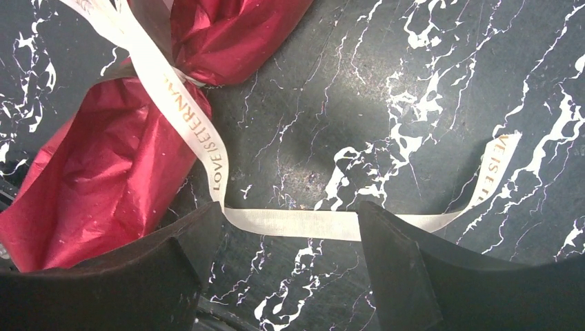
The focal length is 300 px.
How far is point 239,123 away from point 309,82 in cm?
7.3

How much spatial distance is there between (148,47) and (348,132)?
162 mm

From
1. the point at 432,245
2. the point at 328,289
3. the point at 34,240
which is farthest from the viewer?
the point at 328,289

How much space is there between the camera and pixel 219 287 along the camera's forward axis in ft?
1.02

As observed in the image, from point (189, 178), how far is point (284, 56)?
0.14 meters

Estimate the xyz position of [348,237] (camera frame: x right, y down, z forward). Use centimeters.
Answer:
(5.1, 6.4, 27.6)

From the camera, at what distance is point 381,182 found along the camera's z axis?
10.29 inches

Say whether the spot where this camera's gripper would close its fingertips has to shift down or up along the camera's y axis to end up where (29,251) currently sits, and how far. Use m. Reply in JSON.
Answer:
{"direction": "down", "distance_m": 0.033}

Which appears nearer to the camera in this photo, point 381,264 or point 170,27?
point 381,264

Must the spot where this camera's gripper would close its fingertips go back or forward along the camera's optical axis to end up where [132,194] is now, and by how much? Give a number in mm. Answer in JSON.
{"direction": "forward", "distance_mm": 59}

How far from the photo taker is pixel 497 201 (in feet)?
0.82

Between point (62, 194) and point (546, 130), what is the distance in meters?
0.36

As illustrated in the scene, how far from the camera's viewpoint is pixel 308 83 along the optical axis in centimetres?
25.4

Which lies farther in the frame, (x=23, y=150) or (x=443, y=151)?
(x=23, y=150)

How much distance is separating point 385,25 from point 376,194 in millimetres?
139

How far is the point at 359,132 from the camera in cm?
25.6

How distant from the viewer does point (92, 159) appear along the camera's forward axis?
211 mm

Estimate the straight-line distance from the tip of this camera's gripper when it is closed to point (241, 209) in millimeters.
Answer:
147

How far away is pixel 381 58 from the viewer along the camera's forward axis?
0.24 metres

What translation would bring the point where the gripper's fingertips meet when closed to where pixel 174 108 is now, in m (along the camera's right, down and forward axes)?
(-0.074, -0.059, 0.057)

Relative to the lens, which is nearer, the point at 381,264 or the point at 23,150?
the point at 381,264

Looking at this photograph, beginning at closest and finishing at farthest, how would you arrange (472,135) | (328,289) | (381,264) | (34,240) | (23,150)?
(381,264) < (34,240) < (472,135) < (328,289) < (23,150)

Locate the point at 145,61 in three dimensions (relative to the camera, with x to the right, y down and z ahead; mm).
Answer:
(-94, -68, 190)

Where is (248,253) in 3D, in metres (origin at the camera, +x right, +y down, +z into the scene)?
(-0.045, 0.084, 0.297)

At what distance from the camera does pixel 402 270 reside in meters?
0.09

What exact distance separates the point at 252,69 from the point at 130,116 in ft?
0.33

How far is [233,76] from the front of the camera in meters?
0.23
